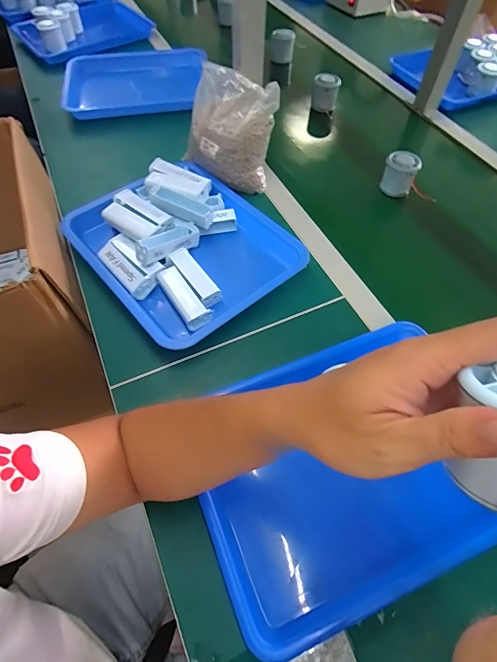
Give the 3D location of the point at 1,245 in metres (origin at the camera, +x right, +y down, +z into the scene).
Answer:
(-0.509, -0.176, 0.783)

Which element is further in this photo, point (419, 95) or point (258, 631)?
point (419, 95)

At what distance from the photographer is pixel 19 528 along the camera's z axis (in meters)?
0.26

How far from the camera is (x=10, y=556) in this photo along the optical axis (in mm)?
260

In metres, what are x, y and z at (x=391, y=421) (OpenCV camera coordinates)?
(0.066, 0.042, 0.175)

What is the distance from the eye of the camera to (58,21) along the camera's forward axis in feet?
3.30

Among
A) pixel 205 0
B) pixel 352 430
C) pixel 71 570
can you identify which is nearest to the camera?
pixel 352 430

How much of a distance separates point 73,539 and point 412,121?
1.09 meters

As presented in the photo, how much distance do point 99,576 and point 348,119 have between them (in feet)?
6.60

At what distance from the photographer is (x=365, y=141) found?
6.165 feet

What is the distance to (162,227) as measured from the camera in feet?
1.88

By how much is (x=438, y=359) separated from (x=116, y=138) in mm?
893

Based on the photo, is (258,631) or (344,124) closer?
(258,631)

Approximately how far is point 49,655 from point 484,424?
34.8cm

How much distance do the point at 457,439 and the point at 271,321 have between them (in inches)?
15.56

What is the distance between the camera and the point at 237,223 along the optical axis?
0.63 m

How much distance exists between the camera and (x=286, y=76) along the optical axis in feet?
3.43

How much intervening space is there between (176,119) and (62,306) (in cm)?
57.6

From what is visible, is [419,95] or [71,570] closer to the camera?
[71,570]

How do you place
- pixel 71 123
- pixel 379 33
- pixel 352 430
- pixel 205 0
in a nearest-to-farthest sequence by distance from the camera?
pixel 352 430 → pixel 71 123 → pixel 379 33 → pixel 205 0

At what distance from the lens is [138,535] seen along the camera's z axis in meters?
0.55

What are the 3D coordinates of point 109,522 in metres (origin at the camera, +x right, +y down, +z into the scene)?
(-0.197, 0.272, 0.538)

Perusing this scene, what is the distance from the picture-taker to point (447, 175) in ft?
4.64
